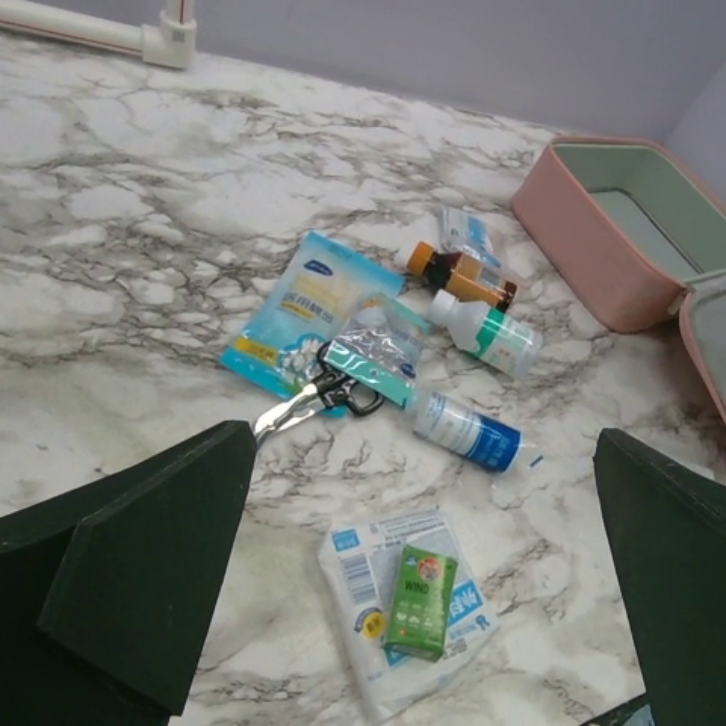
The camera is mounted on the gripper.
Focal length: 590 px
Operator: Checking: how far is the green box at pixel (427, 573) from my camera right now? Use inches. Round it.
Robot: Around 14 in.
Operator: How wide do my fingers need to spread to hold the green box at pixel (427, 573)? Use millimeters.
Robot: About 34 mm.
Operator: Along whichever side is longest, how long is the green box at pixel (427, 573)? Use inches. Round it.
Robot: 2 in.
